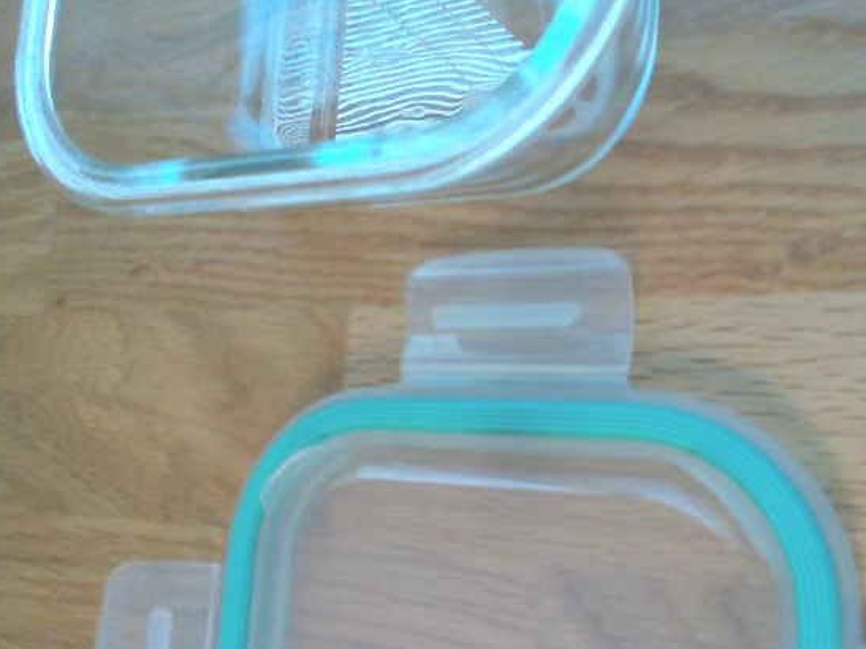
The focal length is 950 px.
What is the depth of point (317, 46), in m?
0.22
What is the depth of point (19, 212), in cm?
26.9
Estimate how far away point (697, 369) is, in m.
0.17
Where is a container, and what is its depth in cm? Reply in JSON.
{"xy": [179, 91], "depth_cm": 24.4}
